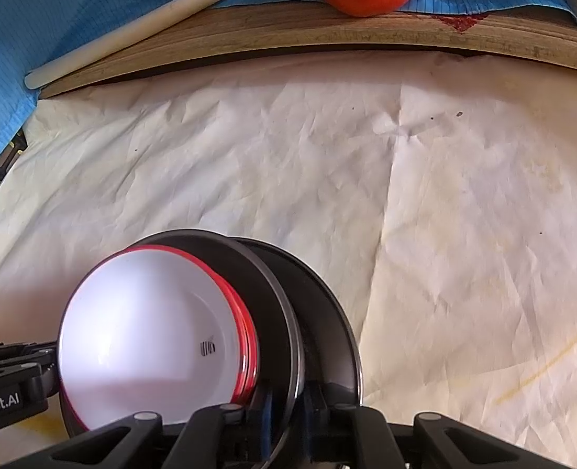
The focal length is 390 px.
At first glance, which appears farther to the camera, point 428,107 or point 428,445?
point 428,107

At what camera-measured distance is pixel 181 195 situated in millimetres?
278

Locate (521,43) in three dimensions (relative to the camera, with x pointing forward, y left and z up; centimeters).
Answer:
(18.5, -14.0, 12.3)

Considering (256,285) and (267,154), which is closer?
(256,285)

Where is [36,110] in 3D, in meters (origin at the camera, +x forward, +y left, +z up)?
(0.350, 0.276, 0.149)

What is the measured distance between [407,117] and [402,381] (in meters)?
0.176

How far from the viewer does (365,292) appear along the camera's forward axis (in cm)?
20.3

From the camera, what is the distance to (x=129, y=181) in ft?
0.989

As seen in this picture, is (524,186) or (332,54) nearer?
(524,186)

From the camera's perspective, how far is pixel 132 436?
0.228ft

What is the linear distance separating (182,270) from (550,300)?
18.4 centimetres

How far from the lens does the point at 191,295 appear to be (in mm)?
144

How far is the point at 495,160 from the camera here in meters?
0.222

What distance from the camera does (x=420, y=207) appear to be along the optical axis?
220mm

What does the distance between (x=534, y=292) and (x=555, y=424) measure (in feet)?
0.232

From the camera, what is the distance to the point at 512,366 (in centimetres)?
16.2

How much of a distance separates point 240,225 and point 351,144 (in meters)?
0.092
